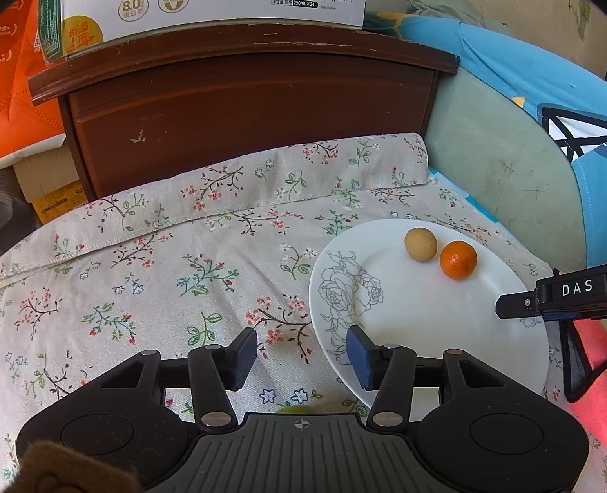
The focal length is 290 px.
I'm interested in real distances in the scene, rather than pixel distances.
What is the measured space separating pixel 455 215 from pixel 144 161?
34.3 centimetres

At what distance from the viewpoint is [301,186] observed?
0.977 feet

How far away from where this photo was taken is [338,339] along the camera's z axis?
0.165m

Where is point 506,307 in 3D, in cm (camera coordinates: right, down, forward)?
(14.9, 4.3, 17.4)

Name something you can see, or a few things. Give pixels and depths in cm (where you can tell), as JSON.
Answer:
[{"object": "milk carton box", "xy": [209, 12]}, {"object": "dark wooden cabinet", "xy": [240, 122], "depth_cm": 26.8}]

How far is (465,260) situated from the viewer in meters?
0.208

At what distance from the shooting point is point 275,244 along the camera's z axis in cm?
24.3

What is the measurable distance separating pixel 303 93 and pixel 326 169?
0.284ft

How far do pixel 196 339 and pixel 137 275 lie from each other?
0.082 meters

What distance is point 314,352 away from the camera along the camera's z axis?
6.73 inches

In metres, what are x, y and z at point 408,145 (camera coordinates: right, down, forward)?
(0.133, -0.131, 0.340)

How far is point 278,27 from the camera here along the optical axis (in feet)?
0.670

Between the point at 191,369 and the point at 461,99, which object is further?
the point at 461,99

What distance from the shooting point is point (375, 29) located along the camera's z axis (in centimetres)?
41.0

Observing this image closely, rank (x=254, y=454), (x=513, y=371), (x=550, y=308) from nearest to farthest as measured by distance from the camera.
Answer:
(x=254, y=454)
(x=550, y=308)
(x=513, y=371)

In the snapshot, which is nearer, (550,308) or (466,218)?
(550,308)

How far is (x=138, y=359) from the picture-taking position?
8.5cm

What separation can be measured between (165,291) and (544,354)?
0.309m
